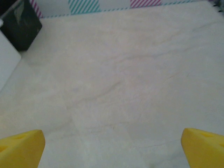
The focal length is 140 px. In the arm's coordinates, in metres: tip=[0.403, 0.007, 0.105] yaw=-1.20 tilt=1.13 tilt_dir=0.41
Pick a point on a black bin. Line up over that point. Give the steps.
Black bin: at (21, 24)
Spot straight below the gripper: (118, 159)
Offset right in the image: about -0.191 m
Offset up in the image: about 0.243 m
Image right, in the arm's axes = (cos(yaw), sin(yaw)) = (cos(-1.20), sin(-1.20)) = (0.362, -0.932)
Image up, in the arm's axes = (-sin(yaw), cos(yaw)) = (0.932, 0.362)
Move = offset right * image right + offset up * image up = -0.191 * (0.362, -0.932) + 0.243 * (0.932, 0.362) = (0.157, 0.266) m
Goal = tip + move = (0.403, 0.007) + (0.157, 0.266) = (0.560, 0.273) m
Length of the move = sqrt(0.157^2 + 0.266^2) = 0.309 m
Already lined up (within 0.02 m)? 0.309 >= 0.02, so no
